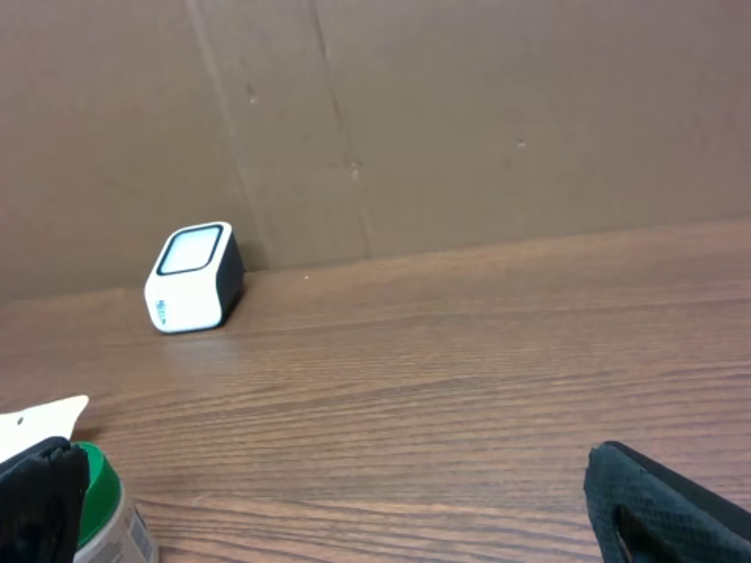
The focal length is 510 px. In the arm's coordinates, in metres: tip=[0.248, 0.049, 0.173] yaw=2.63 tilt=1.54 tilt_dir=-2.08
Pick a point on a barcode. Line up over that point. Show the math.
Barcode: pixel (140, 537)
Where the gripper would land: below the image
Offset right in the image: about -0.157 m
Offset up in the image: about 0.124 m
Image right, in the arm's axes = (cos(yaw), sin(yaw)) = (cos(2.63), sin(2.63)) = (-0.872, 0.490)
Image up, in the arm's axes = (-sin(yaw), cos(yaw)) = (-0.490, -0.872)
Move = offset right * image right + offset up * image up = -0.157 * (-0.872, 0.490) + 0.124 * (-0.490, -0.872) = (0.076, -0.185) m
New position = tip + move = (0.248, 0.049) + (0.076, -0.185) = (0.324, -0.136) m
Length of the move = sqrt(0.076^2 + (-0.185)^2) = 0.200 m
Lined up before moving (within 0.02 m)? 0.200 >= 0.02, so no
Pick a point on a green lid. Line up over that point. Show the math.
Green lid: pixel (102, 499)
Where the gripper would land: below the image
Offset right in the image: about -0.156 m
Offset up in the image: about 0.115 m
Image right, in the arm's axes = (cos(yaw), sin(yaw)) = (cos(2.63), sin(2.63)) = (-0.872, 0.490)
Image up, in the arm's axes = (-sin(yaw), cos(yaw)) = (-0.490, -0.872)
Move = offset right * image right + offset up * image up = -0.156 * (-0.872, 0.490) + 0.115 * (-0.490, -0.872) = (0.080, -0.177) m
New position = tip + move = (0.248, 0.049) + (0.080, -0.177) = (0.328, -0.128) m
Length of the move = sqrt(0.080^2 + (-0.177)^2) = 0.194 m
Lined up before moving (within 0.02 m)? 0.194 >= 0.02, so no
